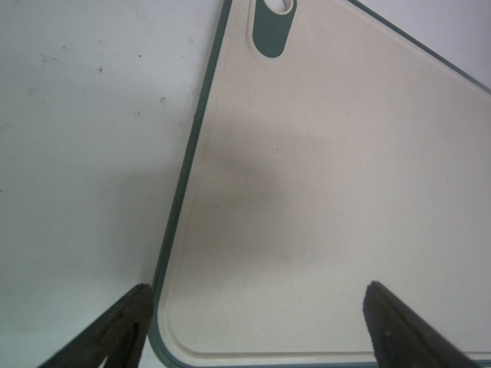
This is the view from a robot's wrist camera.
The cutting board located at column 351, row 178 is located 5 inches from the end effector's fingertips.
